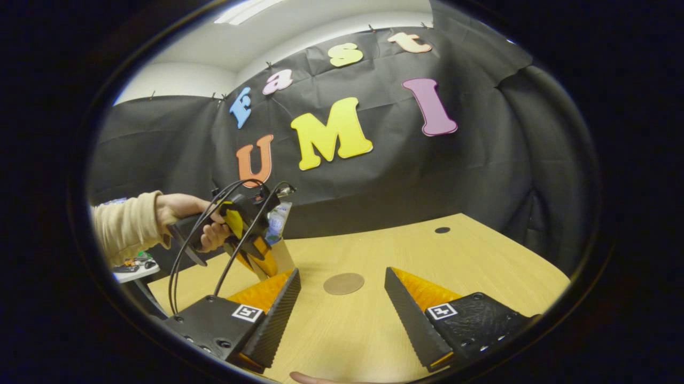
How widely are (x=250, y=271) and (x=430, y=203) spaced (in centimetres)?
73.0

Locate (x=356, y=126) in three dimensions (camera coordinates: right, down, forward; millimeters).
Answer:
(53, -325, 646)

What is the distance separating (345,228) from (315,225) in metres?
0.14

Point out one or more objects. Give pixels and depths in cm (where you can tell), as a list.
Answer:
- coaster (343, 284): 34.3 cm
- cup (284, 256)

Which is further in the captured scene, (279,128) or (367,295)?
(279,128)

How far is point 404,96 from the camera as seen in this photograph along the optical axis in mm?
538

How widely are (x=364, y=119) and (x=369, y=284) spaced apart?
0.65m

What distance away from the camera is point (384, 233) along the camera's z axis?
627 millimetres

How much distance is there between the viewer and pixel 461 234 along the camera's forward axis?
1.374 feet

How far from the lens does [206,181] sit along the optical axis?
3.030ft

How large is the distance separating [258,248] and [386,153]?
545 millimetres

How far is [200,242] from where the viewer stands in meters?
0.21

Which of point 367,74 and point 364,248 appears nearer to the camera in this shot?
point 364,248

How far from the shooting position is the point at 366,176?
0.66 m

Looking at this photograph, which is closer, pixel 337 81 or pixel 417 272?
pixel 417 272

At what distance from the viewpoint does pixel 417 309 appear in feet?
0.24

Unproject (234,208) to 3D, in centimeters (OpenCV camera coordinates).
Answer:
(-18.0, 2.2, 24.5)

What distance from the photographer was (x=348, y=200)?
27.66 inches
